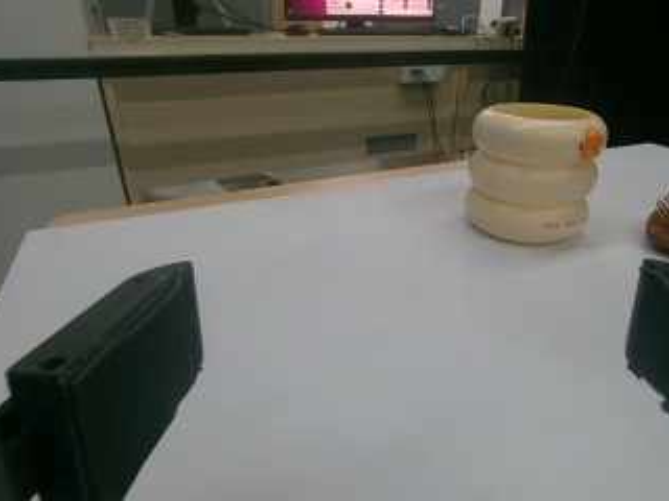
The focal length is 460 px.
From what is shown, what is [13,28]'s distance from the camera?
3.796 feet

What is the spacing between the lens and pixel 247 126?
58.36 inches

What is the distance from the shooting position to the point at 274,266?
0.340m

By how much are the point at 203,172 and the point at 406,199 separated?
1.166 metres

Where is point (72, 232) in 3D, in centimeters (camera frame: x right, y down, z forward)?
(-22.3, -1.5, 40.2)

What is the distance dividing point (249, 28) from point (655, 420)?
1.878 meters

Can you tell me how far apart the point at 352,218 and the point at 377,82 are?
1.274 metres

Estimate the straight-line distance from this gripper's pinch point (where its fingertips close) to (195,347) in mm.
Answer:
51

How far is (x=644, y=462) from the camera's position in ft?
0.584

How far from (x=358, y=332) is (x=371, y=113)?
1.454m

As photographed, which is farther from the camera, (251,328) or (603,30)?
(603,30)

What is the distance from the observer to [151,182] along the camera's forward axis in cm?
145.4

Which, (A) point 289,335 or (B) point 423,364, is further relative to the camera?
(A) point 289,335

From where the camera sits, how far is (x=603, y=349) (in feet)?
0.796

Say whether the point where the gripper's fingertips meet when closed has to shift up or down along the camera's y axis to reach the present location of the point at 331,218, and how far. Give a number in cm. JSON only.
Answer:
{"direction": "up", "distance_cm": 3.7}

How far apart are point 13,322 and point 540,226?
1.196ft

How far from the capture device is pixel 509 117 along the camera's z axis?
1.095ft

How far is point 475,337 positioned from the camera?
257mm

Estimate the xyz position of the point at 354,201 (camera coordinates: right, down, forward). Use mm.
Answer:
(21, -50, 462)

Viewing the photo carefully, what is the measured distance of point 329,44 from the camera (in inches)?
55.65

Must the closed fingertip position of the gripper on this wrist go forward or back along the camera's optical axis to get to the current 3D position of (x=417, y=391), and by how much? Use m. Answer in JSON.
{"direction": "forward", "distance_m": 0.108}

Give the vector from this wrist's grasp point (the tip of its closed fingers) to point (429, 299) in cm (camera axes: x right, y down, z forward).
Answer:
(4.5, 2.5, 18.1)

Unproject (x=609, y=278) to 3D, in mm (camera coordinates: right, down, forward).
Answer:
(197, 20, 311)

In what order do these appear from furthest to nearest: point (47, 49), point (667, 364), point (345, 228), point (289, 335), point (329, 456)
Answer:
point (47, 49)
point (345, 228)
point (289, 335)
point (329, 456)
point (667, 364)

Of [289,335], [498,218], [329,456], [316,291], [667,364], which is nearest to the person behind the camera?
[667,364]

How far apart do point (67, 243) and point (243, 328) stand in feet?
0.670

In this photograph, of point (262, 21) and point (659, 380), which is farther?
point (262, 21)
